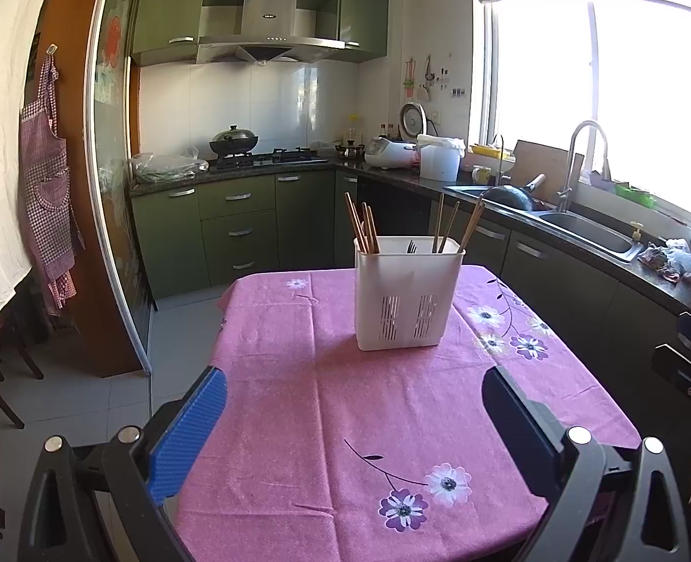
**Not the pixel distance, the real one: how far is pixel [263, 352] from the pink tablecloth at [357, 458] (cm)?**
22

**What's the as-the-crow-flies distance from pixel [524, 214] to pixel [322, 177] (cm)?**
130

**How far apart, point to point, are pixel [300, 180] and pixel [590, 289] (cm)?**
164

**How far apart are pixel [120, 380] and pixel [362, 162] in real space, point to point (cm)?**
191

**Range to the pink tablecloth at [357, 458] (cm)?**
29

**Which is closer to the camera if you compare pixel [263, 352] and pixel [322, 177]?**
pixel [263, 352]

